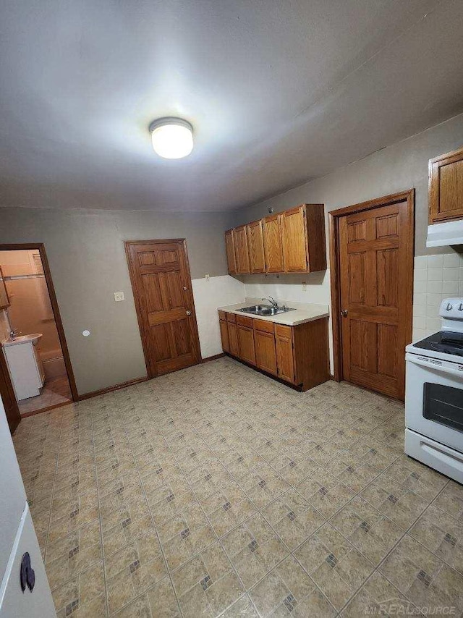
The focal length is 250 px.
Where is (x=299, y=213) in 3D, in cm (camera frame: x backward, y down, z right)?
(-289, -109, 77)

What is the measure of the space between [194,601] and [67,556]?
83cm

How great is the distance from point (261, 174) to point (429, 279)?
1.89 metres

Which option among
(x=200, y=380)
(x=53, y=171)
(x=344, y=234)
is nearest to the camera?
(x=53, y=171)

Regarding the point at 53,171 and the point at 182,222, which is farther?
the point at 182,222

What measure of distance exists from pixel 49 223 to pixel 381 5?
3594 mm

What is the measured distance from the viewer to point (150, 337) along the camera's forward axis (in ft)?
12.8

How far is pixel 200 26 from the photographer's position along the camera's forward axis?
992mm

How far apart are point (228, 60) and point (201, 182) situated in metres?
1.65

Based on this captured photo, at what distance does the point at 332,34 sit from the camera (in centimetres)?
108

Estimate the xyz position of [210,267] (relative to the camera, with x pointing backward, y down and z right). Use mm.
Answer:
(-4309, -708, -363)

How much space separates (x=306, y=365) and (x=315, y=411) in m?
0.55

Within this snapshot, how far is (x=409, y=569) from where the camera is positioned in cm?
128

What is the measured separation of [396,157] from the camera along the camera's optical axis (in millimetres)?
2240

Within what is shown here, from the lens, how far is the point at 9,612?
0.52 m

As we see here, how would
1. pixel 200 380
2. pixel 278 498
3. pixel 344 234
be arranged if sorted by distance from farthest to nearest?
pixel 200 380
pixel 344 234
pixel 278 498

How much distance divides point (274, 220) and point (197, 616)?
339 cm

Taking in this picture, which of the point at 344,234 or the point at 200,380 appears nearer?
the point at 344,234

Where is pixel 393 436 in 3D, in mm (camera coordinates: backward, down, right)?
(-2174, 1091, 1395)

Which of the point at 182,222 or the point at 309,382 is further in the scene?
the point at 182,222

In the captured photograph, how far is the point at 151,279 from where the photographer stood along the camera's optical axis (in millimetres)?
3848

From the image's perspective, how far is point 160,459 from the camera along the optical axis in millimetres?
2217

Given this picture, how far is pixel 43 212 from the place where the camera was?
312 centimetres
